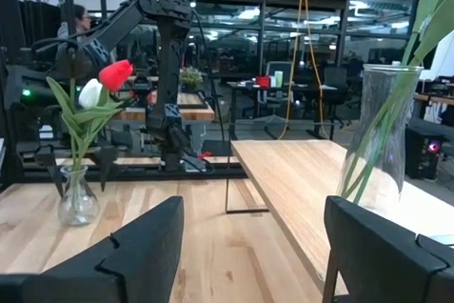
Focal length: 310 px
Sideways move to line up with the long leaf located at (442, 28), please. Answer in metres.
The left/right displacement of the long leaf located at (442, 28) relative to the tool tip is 0.14 metres right.
In the camera on the hand, the long leaf located at (442, 28) is how much up or down from the gripper center line? Answer in metres.
To line the gripper up with the long leaf located at (442, 28) in its own frame, it must move 0.07 metres up.
What's the forward offset of the long leaf located at (442, 28) from the fingertips along the tool axis? Answer in metres.
In the pointing direction, the distance still to close between the jaws and the long leaf located at (442, 28) is 0.15 metres.
